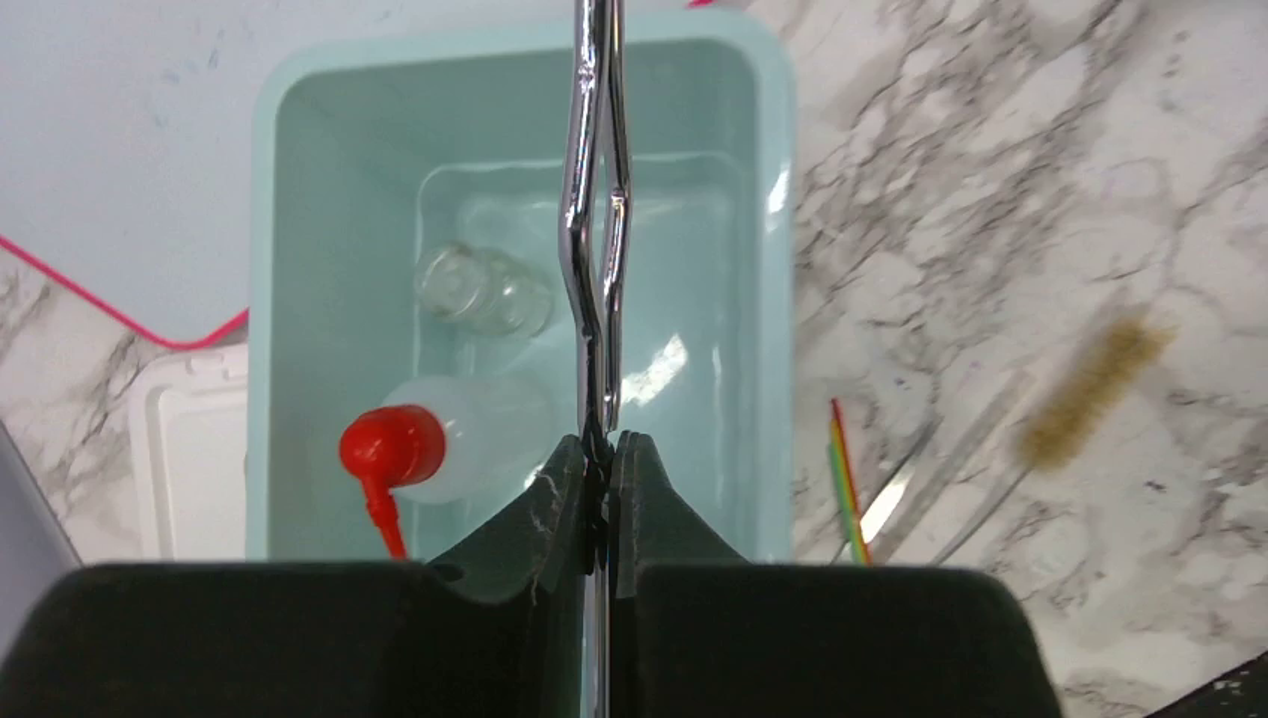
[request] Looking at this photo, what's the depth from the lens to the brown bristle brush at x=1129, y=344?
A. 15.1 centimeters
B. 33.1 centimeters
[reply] B
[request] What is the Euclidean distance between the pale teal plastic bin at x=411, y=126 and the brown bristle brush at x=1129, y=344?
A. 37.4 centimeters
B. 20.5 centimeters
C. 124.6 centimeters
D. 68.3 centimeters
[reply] A
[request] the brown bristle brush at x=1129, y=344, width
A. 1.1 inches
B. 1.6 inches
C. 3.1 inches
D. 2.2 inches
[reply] A
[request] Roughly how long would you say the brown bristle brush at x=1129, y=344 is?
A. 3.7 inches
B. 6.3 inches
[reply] A
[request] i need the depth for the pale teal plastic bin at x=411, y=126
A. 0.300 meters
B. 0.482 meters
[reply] A
